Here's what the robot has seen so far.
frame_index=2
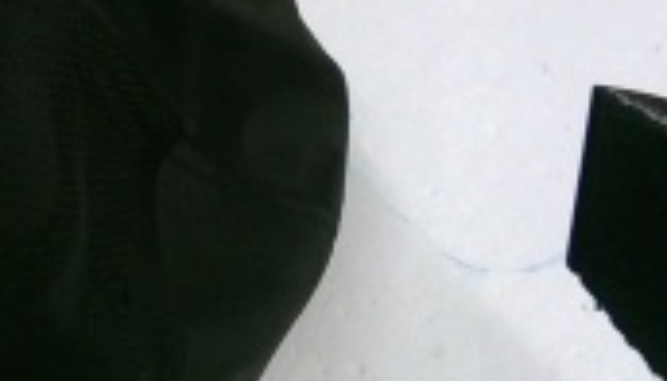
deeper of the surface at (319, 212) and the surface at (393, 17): the surface at (393, 17)
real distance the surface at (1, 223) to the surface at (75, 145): 0.8 inches
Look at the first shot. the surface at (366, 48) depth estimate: 11.4 inches
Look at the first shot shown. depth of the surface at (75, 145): 5.7 inches
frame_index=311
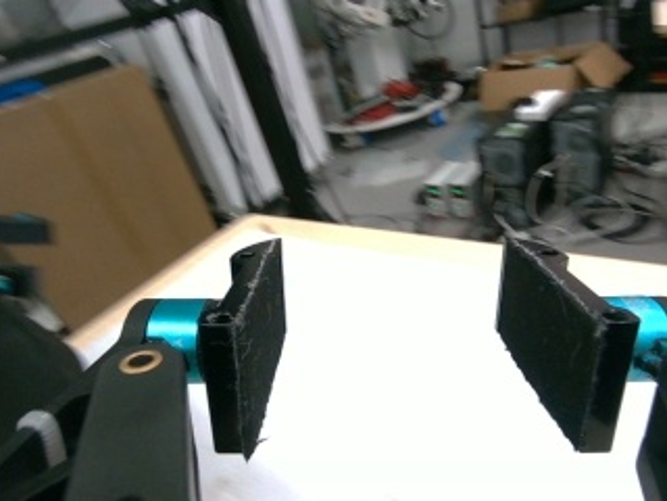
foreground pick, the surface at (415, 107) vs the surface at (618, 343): the surface at (618, 343)
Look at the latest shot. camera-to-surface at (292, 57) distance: 88.6 inches
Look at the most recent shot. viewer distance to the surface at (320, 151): 103.1 inches
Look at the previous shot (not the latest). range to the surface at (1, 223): 5.2 inches
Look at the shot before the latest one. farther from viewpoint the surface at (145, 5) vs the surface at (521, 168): the surface at (521, 168)
